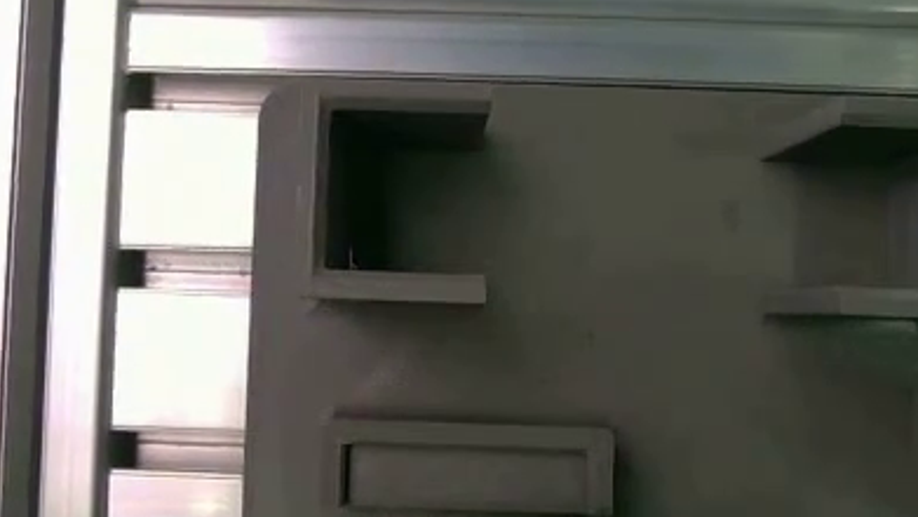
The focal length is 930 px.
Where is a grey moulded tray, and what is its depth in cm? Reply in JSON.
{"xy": [907, 189], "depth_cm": 18.7}
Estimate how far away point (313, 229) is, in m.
0.161
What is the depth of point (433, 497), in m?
0.187
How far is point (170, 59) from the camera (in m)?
0.211
